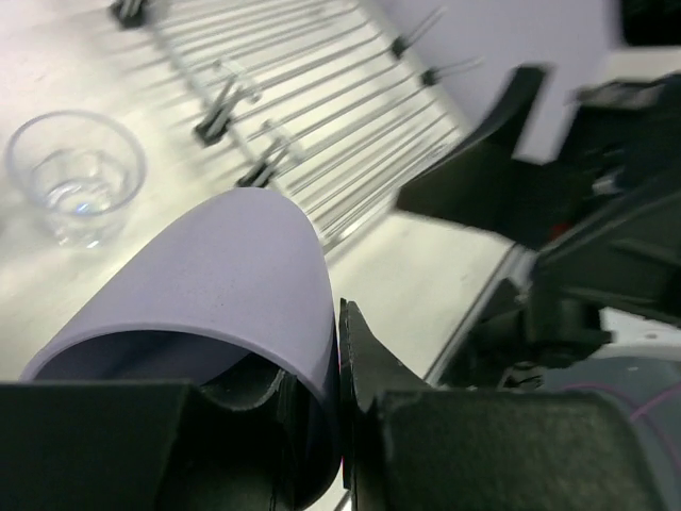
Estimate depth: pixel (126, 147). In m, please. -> 0.397
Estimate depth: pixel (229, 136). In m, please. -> 0.456
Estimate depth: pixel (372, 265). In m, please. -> 0.496
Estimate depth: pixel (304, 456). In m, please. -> 0.112
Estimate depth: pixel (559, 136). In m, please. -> 0.624
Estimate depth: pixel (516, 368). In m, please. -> 0.514
